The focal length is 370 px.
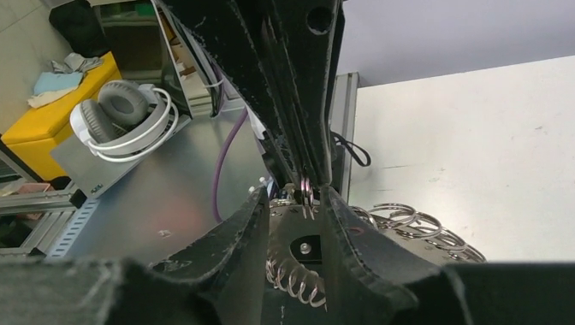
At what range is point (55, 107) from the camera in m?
2.263

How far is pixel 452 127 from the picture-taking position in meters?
0.541

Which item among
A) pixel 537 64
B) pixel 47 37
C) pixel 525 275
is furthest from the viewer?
pixel 47 37

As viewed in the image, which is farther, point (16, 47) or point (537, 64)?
point (16, 47)

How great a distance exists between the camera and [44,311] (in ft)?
0.102

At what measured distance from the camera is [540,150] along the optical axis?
461 mm

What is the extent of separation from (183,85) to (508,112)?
59.4 cm

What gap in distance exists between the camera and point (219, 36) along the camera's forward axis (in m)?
0.102

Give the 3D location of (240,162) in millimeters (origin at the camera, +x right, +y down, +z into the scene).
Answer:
(-80, 0, 644)

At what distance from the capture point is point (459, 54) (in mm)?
651

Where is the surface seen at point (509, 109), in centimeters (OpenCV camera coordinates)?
(32.6, -7.7, 52.8)

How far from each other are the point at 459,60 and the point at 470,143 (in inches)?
8.98

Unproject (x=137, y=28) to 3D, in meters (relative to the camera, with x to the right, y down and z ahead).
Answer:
(-0.304, -0.272, 0.746)

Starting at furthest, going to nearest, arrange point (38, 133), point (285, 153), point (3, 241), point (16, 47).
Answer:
point (16, 47)
point (38, 133)
point (3, 241)
point (285, 153)

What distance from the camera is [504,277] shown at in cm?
3.2

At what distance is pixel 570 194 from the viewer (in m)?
0.407

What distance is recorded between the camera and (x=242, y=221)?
0.105m

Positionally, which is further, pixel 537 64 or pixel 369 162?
pixel 537 64

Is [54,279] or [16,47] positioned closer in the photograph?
[54,279]

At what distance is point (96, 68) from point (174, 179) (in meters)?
2.245

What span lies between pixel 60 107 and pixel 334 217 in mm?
2565

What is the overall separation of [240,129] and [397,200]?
1.175ft

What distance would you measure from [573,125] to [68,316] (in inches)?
23.45
